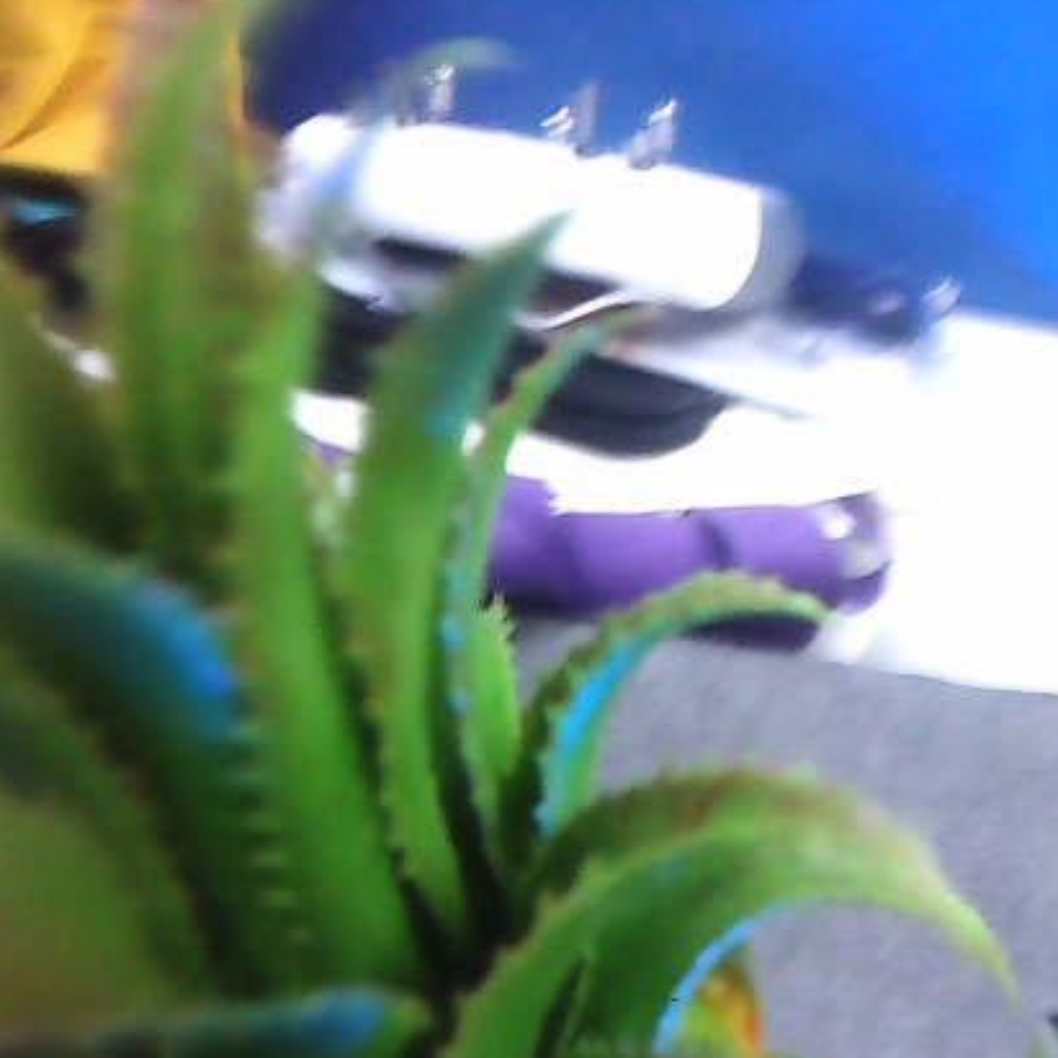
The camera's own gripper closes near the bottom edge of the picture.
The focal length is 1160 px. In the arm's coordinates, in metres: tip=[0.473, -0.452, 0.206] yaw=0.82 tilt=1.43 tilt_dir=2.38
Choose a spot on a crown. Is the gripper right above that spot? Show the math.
Crown: at (366, 794)
Spot straight below the gripper: (579, 1030)
Gap right in the picture ~ -0.013 m
Gap up in the picture ~ 0.001 m
Picture right, in the arm's axes = (cos(yaw), sin(yaw)) = (cos(0.82), sin(0.82)) = (0.682, 0.731)
Picture up, in the arm's axes = (-sin(yaw), cos(yaw)) = (-0.731, 0.682)
Move = gap right * picture right + gap up * picture up = -0.013 * (0.682, 0.731) + 0.001 * (-0.731, 0.682) = (-0.010, -0.009) m
Goal = tip + move = (0.473, -0.452) + (-0.010, -0.009) = (0.463, -0.461) m
Distance to move = sqrt((-0.010)**2 + (-0.009)**2) = 0.013 m
Lined up (within 0.02 m)? 0.013 < 0.02, so yes
